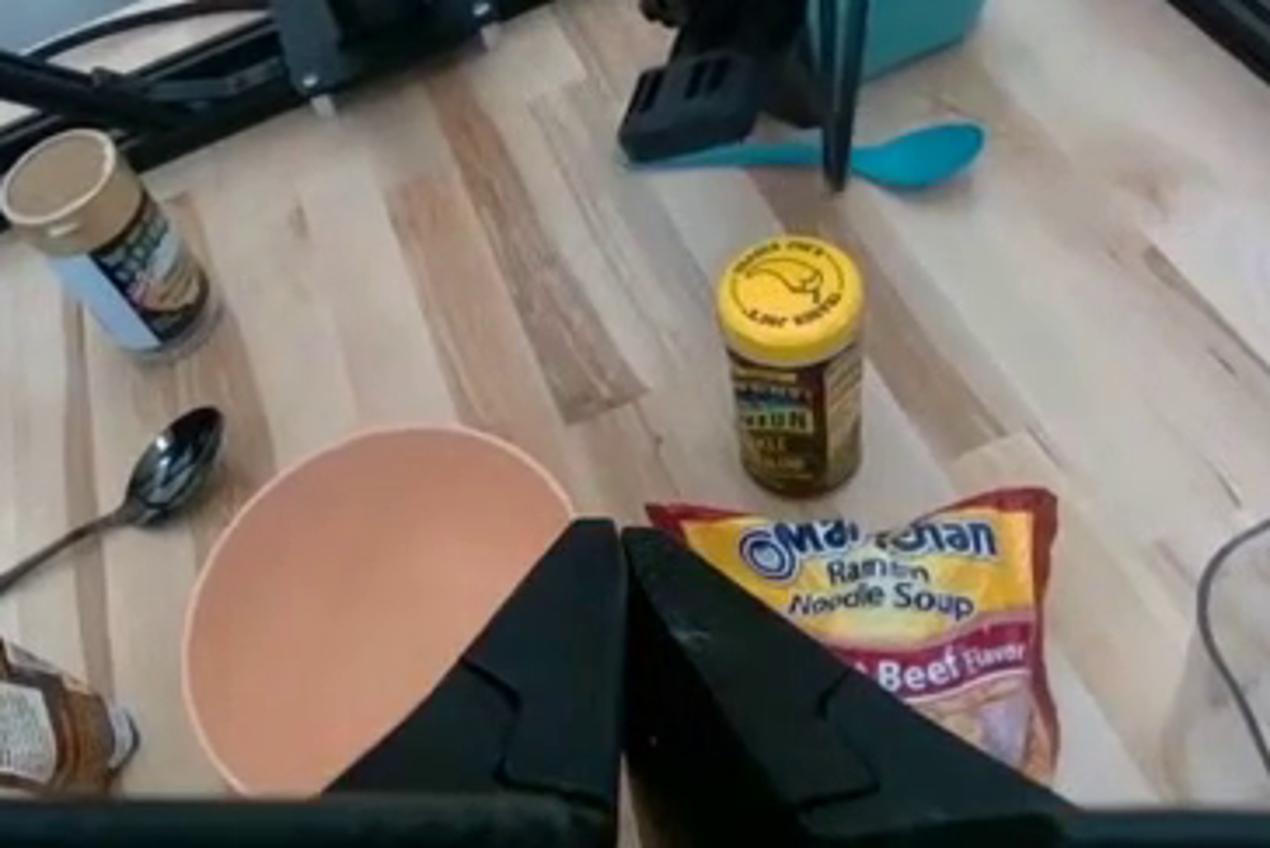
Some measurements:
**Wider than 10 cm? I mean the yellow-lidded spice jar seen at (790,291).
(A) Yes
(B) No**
B

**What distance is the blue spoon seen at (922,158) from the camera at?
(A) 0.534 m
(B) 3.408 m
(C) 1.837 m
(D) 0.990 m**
A

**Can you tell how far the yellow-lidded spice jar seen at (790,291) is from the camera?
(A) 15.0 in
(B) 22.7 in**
A

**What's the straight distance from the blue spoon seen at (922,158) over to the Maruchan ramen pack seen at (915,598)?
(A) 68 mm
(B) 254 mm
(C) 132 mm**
B

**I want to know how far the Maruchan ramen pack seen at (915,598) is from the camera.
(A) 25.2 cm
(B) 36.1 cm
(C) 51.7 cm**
B

